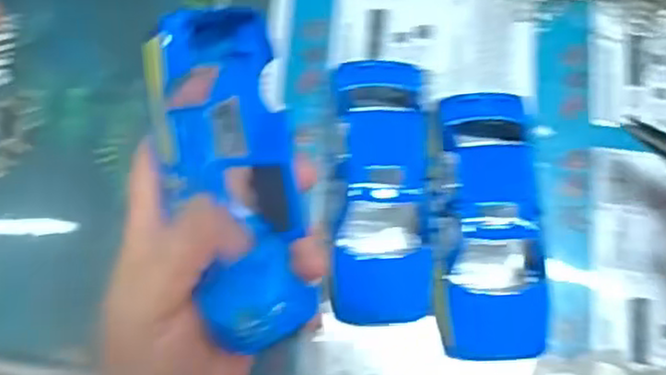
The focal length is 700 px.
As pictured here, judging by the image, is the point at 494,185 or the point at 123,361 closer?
the point at 123,361

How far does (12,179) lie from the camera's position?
360 millimetres

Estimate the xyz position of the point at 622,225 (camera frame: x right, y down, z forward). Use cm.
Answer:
(14.6, 1.9, 35.2)

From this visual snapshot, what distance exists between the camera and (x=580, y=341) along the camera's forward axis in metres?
0.342

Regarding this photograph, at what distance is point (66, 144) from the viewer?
36.3cm

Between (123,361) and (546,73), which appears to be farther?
(546,73)

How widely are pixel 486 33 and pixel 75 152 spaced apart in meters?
0.228

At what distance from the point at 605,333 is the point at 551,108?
4.64 inches

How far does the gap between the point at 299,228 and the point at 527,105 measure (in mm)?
150

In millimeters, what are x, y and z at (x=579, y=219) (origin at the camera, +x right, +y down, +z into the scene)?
(125, 16, 354)

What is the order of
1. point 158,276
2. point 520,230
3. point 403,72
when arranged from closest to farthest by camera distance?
point 158,276
point 520,230
point 403,72

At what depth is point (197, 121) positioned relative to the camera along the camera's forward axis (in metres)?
0.292

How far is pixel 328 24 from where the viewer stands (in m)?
0.379

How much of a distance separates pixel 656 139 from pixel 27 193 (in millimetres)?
307

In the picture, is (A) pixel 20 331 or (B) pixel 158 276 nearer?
(B) pixel 158 276

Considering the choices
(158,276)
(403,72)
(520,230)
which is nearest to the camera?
(158,276)

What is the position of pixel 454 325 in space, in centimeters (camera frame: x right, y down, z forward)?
(5.6, 6.3, 32.1)

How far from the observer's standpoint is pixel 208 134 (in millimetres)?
296

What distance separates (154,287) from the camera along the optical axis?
9.61 inches

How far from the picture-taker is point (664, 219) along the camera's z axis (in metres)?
0.352

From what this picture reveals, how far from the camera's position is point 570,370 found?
0.340 metres

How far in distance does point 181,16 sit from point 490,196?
158mm

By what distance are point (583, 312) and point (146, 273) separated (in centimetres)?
21.5
